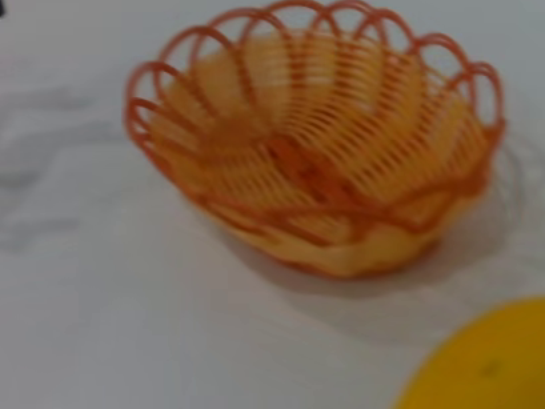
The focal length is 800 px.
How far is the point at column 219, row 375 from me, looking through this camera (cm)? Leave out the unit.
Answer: 29.7
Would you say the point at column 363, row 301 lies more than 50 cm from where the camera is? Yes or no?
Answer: No
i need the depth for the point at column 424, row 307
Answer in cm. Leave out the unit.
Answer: 30.2
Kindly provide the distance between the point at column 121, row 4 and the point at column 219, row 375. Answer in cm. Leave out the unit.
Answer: 38.5
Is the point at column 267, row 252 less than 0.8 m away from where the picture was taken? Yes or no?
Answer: Yes
